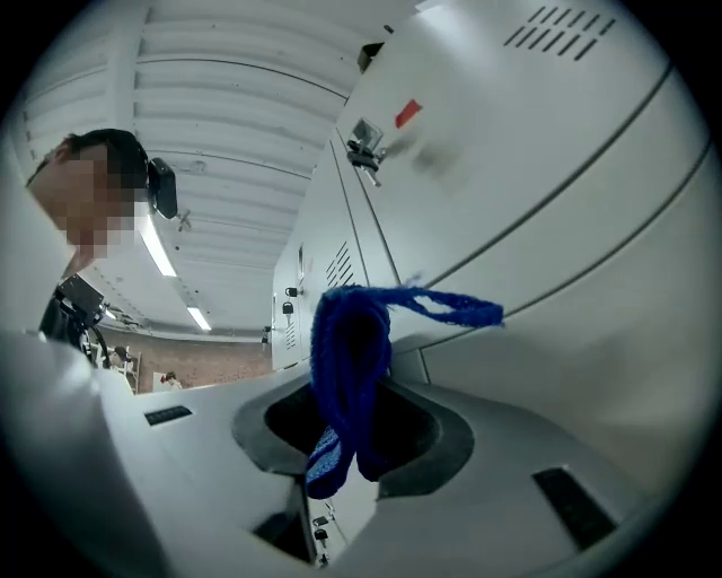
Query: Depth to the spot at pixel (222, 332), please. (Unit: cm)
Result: About 362.4 centimeters from the camera.
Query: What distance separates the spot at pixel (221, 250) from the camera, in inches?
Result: Somewhere near 69.5 inches.
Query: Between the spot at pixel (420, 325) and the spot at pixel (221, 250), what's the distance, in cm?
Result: My estimate is 244.9 centimeters.
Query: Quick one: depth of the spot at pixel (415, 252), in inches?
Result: It's about 4.1 inches away.
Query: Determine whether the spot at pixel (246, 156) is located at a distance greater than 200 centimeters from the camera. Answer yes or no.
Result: no
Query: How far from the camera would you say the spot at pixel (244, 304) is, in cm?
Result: I'd estimate 302.6 centimeters.
